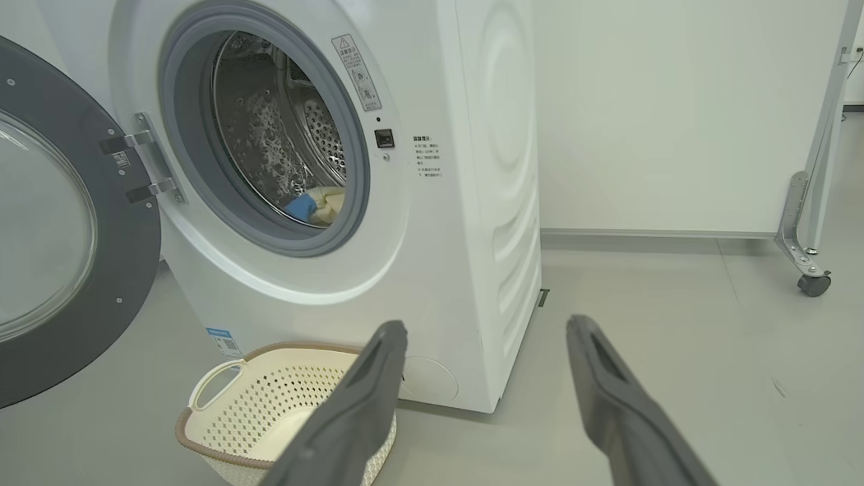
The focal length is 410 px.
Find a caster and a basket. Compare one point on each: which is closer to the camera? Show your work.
Caster: at (812, 285), depth ~ 89.3 cm
Basket: at (238, 429), depth ~ 66.4 cm
Comparison: 66.4 < 89.3
Closer: basket
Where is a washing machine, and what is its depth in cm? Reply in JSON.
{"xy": [282, 136], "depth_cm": 76.4}
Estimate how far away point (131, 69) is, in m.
0.526
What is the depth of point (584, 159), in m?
1.039
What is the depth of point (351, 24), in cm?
42.5
